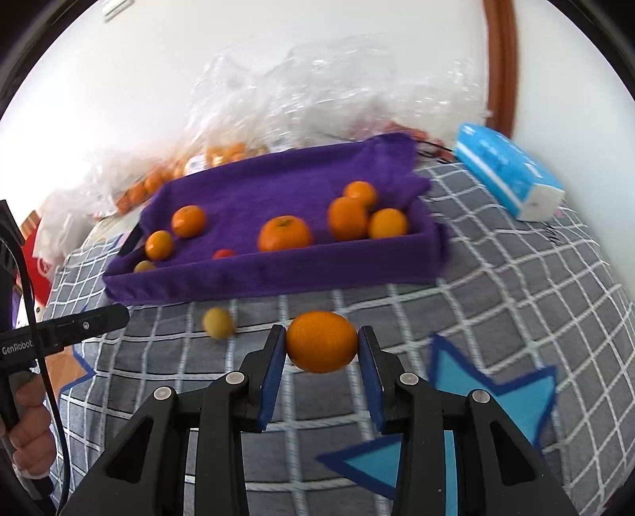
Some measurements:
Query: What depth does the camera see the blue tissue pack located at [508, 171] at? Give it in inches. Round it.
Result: 8 inches
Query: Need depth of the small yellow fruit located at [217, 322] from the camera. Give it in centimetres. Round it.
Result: 16 centimetres
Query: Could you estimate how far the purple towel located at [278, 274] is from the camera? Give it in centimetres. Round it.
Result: 18 centimetres
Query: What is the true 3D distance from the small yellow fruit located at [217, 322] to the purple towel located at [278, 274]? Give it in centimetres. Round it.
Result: 6 centimetres
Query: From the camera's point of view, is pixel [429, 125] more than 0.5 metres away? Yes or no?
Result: no
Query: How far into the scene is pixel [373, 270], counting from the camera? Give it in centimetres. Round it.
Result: 18 centimetres
